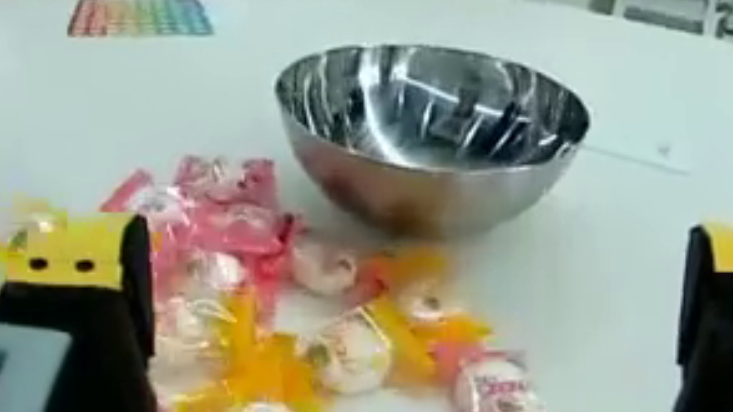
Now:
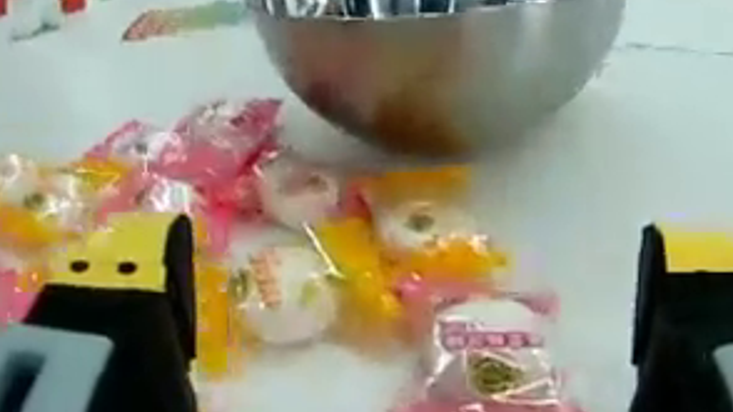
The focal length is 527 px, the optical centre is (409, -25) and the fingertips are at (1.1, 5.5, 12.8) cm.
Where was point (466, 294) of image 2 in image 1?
[476, 356]
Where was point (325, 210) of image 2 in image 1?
[351, 286]
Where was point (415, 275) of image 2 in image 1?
[433, 341]
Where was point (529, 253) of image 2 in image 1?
[507, 325]
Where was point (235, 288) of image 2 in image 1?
[316, 356]
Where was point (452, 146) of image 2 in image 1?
[442, 239]
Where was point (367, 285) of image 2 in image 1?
[411, 352]
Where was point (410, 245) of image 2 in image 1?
[428, 320]
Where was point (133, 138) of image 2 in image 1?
[149, 196]
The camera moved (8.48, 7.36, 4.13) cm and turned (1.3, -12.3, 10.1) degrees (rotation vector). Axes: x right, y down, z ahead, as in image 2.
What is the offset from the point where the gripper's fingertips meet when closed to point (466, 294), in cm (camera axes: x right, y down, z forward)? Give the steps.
Same point in image 1: (476, 356)
Lens distortion: too large to triangulate
Depth by eye: about 14.6 cm
Right of the camera: about 1.8 cm
Down from the camera: about 10.2 cm
From the fingertips = (right, down, depth) - fingertips = (1.8, 10.2, 14.6) - (1.1, 5.5, 12.8) = (0.7, 4.7, 1.8) cm
Would the fingertips close on that exact spot? no
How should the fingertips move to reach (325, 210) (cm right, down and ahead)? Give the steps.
Same point in image 1: (351, 286)
Lens distortion: significant, but it mostly cancels in the depth
With the camera's turn undone = (351, 286) rotated by (-1.3, 12.3, -10.1) degrees = (522, 301)
Shift in x = 522 - 325 = 197 px
Pixels from centre = 522 - 409 = 113 px
Depth = (focal length * move right - pixels from centre * move ahead) / shift = (527 * 8.48 - 113 * 4.13) / 197 = (4468.96 - 466.69) / 197 = 4002.27 / 197 = 20.3 cm
Right of the camera: about -3.5 cm
Down from the camera: about 9.8 cm
From the fingertips = (right, down, depth) - fingertips = (-3.5, 9.8, 20.3) - (1.1, 5.5, 12.8) = (-4.6, 4.3, 7.5) cm
Would the fingertips close on that exact spot? no
